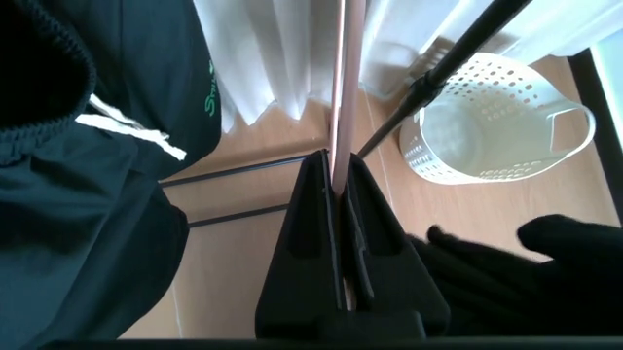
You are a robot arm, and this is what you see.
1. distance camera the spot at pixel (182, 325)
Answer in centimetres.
~111.0cm.
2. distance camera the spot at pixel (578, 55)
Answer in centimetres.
~123.7cm.
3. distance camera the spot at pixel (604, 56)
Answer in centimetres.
~115.0cm.
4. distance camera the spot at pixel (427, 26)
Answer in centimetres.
~79.5cm.
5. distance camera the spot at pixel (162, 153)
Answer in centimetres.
~38.3cm.
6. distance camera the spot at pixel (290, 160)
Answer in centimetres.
~119.3cm.
